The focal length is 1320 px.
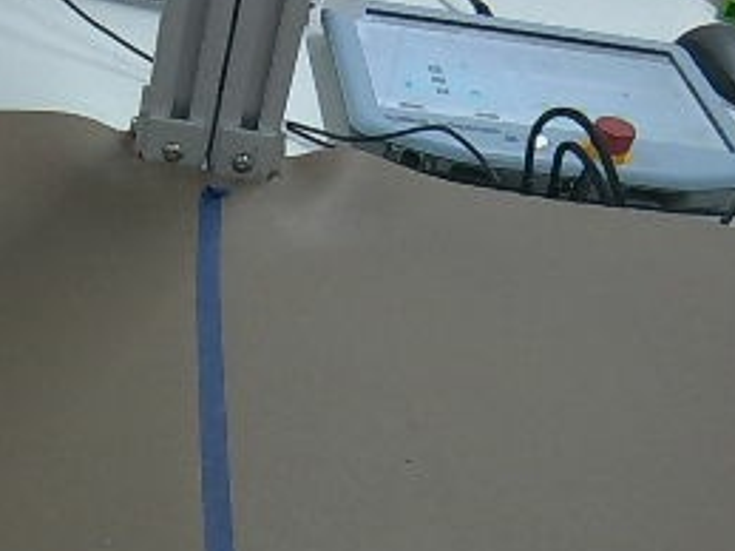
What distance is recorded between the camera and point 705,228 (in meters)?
0.70

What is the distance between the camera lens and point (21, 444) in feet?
1.47

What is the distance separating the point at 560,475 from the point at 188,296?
16.7 cm

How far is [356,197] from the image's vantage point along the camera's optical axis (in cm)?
64.2

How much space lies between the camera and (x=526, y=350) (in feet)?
1.87

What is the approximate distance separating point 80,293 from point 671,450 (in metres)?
0.25

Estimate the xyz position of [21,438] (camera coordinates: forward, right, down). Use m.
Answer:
(0.451, -0.121, 0.056)

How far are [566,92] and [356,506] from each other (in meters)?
0.60

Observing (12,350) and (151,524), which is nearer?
(151,524)

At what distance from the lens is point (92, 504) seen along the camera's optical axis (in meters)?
0.43

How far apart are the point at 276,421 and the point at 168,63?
7.39 inches

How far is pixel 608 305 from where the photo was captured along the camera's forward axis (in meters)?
0.62

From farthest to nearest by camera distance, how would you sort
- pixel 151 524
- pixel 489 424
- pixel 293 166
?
pixel 293 166, pixel 489 424, pixel 151 524

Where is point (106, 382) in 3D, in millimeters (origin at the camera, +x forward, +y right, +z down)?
(486, -97, 39)

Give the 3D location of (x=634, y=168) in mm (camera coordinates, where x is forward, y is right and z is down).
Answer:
(913, 177, -69)

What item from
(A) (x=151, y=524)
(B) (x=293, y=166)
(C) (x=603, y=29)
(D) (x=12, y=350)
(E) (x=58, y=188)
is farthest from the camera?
(C) (x=603, y=29)

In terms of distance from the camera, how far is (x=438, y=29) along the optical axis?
1.04 meters

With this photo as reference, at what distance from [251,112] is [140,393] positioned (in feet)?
0.57

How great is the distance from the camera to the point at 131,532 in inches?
16.80

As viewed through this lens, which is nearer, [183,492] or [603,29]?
[183,492]

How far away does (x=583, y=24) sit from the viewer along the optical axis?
1199mm

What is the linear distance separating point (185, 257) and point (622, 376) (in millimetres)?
194
